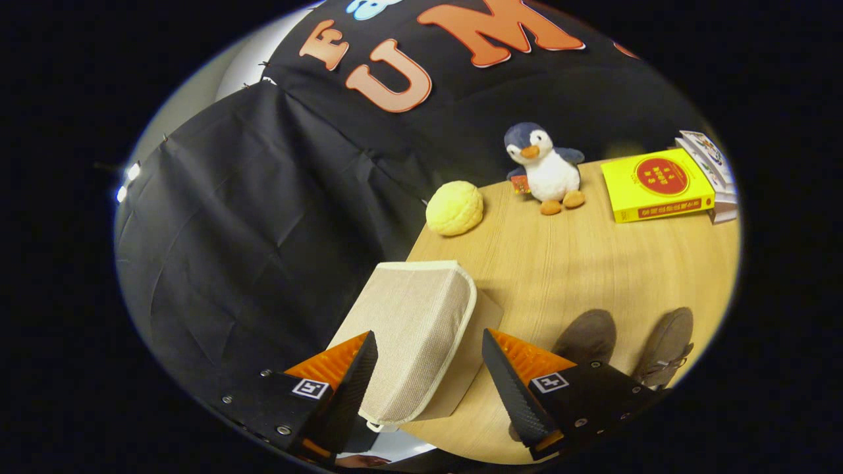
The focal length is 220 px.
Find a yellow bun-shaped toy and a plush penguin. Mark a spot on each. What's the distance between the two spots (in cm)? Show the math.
Yellow bun-shaped toy: at (454, 207), depth ≈ 52.9 cm
Plush penguin: at (546, 171), depth ≈ 38.6 cm
Gap in the image plane ≈ 19.9 cm
Depth gap = 52.9 - 38.6 = 14.3 cm
Straight-line distance = √(gap in the image plane² + depth gap²) = √(19.9² + 14.3²) = 24.5 cm
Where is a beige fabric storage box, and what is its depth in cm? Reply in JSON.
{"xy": [411, 309], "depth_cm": 26.8}
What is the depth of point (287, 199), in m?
0.720
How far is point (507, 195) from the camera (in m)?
0.581
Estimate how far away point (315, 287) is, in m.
0.770
